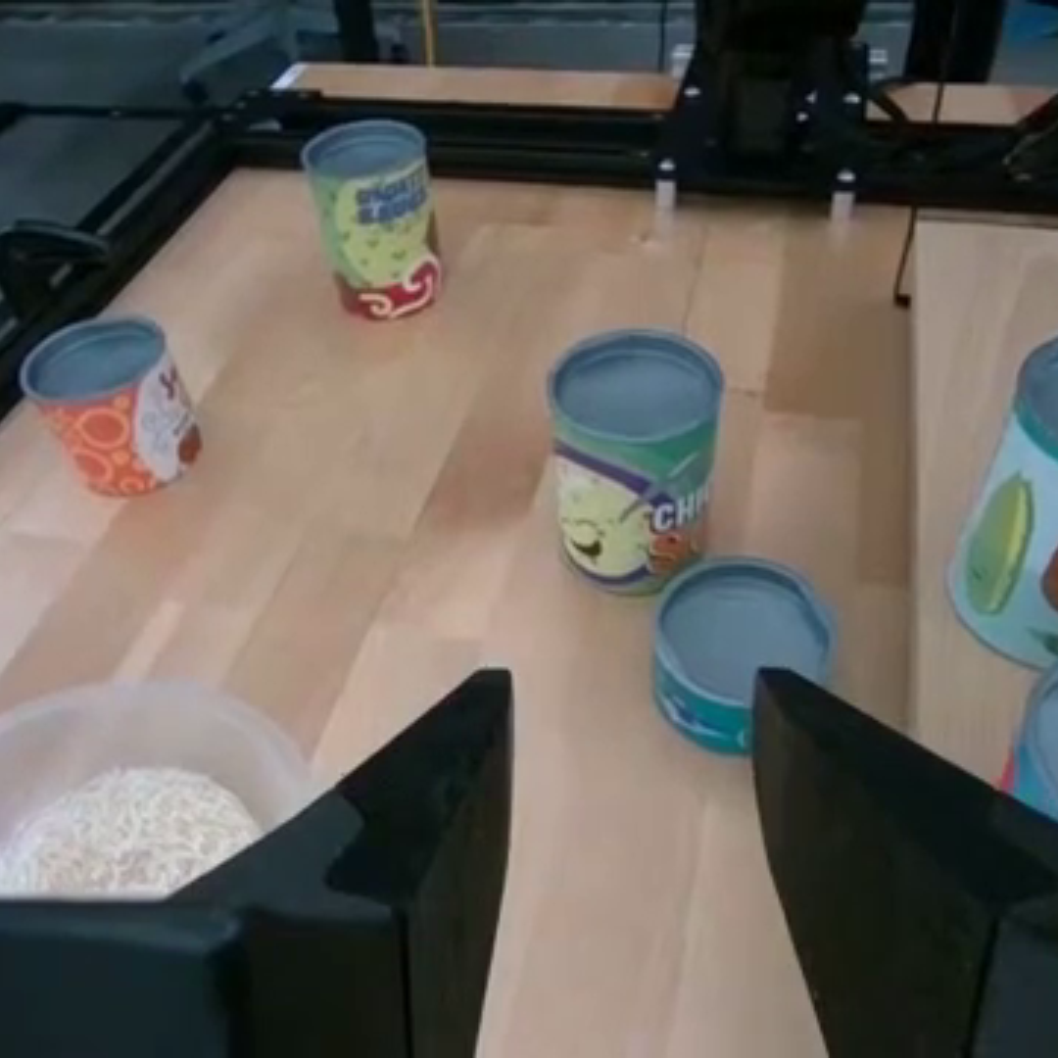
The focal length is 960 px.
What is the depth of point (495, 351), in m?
0.506
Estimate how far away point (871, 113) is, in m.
0.614
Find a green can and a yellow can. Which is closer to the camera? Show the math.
Green can: pixel (636, 456), depth ≈ 33.3 cm
Yellow can: pixel (368, 213), depth ≈ 48.3 cm
Compare the depths: 33.3 < 48.3
Closer to the camera: green can
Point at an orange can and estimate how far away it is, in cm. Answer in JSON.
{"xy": [116, 404], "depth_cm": 41.3}
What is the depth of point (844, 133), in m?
0.571
